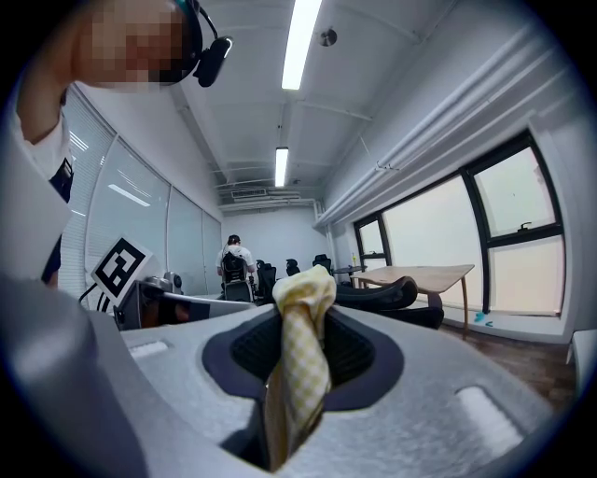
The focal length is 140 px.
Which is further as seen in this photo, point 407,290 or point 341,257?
point 341,257

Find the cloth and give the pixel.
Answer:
[301,360]

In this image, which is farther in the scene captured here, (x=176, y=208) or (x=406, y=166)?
(x=176, y=208)

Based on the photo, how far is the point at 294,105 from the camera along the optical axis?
173.3 centimetres

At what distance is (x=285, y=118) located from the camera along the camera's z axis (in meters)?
2.113

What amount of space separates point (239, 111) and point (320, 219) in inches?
122.77

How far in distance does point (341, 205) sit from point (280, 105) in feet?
7.327

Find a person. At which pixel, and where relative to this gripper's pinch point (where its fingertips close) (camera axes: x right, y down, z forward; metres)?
(234,240), offset (-0.976, 0.016, 1.930)

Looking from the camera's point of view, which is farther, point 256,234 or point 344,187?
point 256,234

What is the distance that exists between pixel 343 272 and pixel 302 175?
2.921 meters

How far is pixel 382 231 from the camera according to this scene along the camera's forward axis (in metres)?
2.677

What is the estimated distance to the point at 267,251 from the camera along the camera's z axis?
13.862 ft

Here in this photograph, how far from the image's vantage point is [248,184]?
160.55 inches

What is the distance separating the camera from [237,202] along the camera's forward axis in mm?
4079

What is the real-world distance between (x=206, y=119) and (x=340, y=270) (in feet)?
13.398

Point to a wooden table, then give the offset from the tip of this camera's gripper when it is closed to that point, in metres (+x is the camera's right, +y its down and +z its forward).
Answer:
[419,273], offset (1.415, 0.383, 1.222)

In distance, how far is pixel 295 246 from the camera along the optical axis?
4.392 meters

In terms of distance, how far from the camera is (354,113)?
1809mm

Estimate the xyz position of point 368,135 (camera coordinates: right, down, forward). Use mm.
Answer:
(1270, -1820, 2093)

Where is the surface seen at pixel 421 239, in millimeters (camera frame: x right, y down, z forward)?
(1984, 59, 1870)
